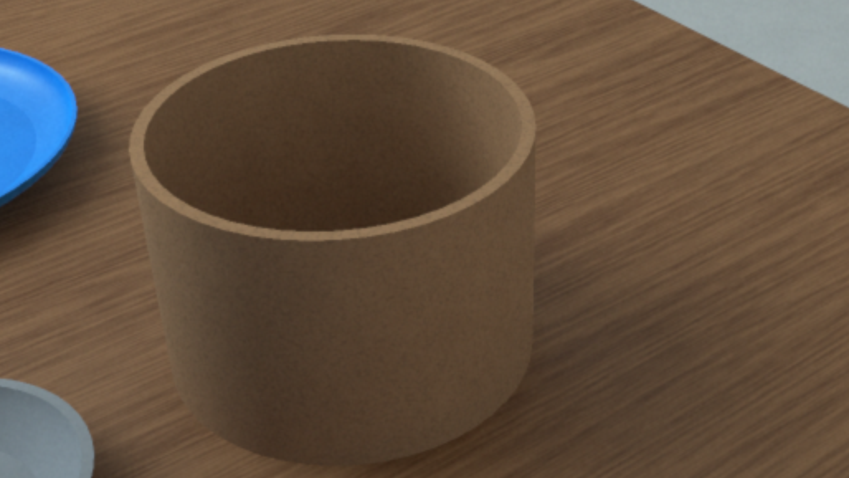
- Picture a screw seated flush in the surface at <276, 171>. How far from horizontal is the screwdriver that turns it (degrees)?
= 0
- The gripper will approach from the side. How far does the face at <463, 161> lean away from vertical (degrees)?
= 0
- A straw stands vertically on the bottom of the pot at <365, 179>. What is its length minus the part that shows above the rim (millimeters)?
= 75
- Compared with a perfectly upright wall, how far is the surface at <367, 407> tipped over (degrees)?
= 0
